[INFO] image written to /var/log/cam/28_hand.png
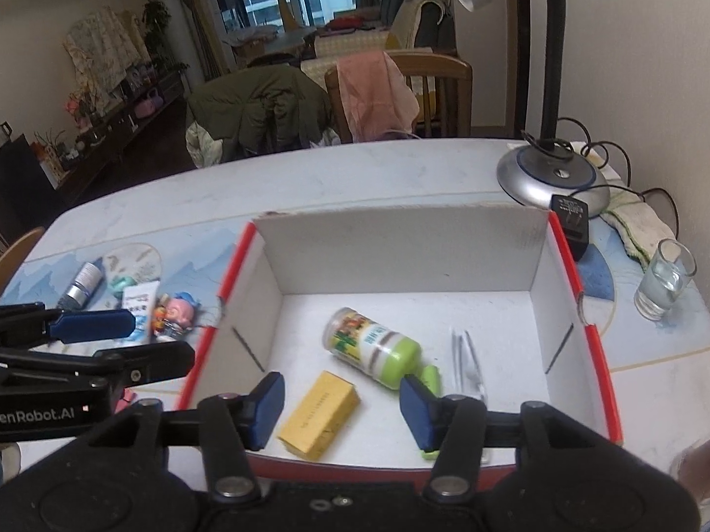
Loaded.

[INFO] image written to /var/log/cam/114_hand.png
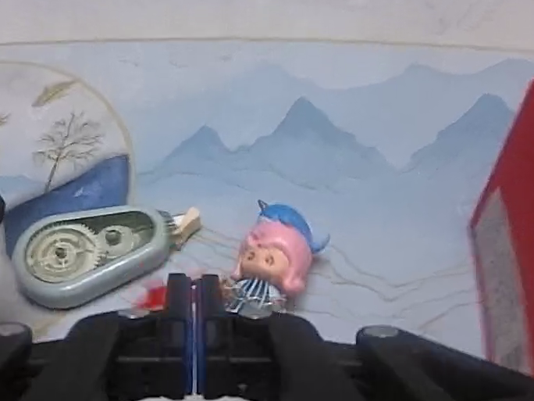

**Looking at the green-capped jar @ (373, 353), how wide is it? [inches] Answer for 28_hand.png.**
Approximately 1.7 inches.

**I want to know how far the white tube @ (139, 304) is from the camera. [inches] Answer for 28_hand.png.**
Approximately 15.6 inches.

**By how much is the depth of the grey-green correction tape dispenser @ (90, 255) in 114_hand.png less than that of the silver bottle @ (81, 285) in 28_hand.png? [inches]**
6.8 inches.

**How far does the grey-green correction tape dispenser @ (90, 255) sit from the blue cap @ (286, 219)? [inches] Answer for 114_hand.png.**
Approximately 3.9 inches.

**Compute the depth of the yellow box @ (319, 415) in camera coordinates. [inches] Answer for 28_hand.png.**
Approximately 10.9 inches.

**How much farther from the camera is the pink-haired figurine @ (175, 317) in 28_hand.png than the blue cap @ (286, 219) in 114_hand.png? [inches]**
4.3 inches.

